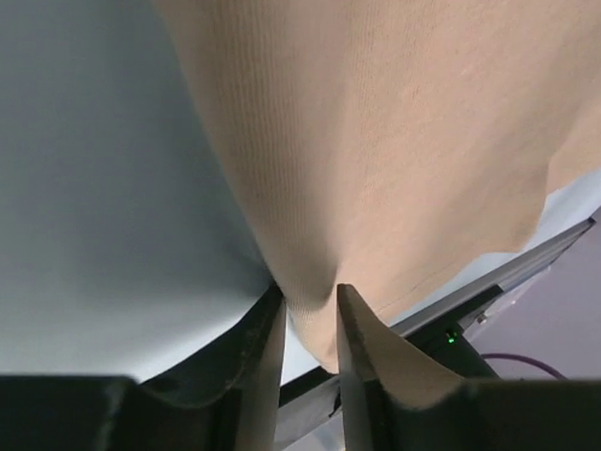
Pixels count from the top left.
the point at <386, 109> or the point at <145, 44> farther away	point at <386, 109>
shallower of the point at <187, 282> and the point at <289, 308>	point at <187, 282>
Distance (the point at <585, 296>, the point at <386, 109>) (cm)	57.8
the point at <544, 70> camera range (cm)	16.1
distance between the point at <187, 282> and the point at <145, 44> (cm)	6.9
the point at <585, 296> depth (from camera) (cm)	57.7
